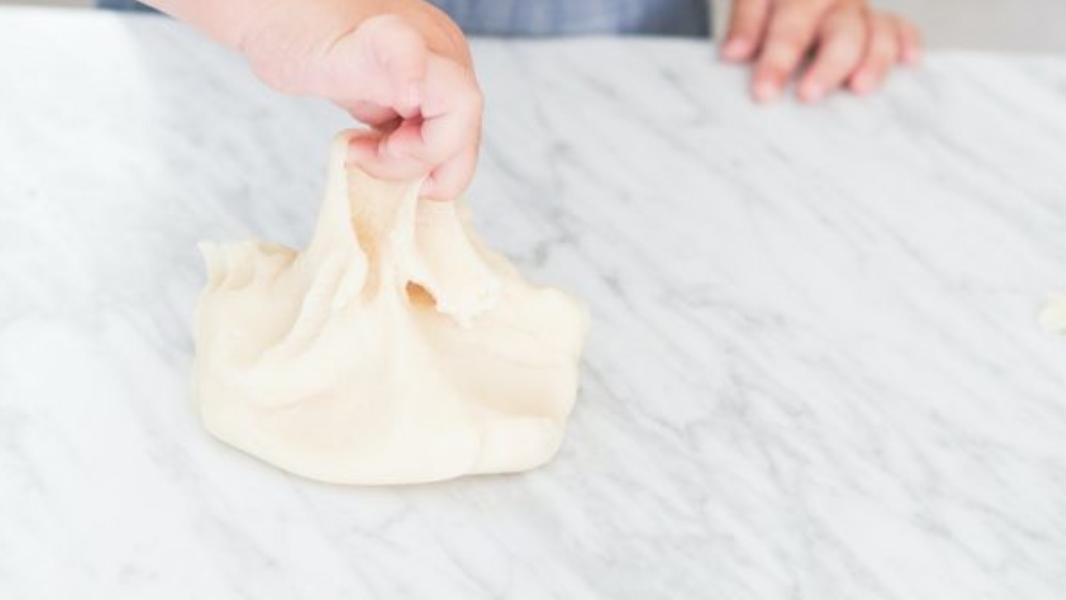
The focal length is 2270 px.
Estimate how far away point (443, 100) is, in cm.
69.6
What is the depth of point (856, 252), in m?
0.84
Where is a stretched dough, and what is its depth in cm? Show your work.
Pixel: (384, 345)
Endpoints: (195, 320), (574, 370)
Span in pixels = √((574 − 195)² + (370 − 320)²) = 382 px
Actual span ≈ 12.5 cm
Depth = focal length × actual span / span in pixels = 2270 × 12.5 / 382 = 74.3 cm
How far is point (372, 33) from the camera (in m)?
0.69
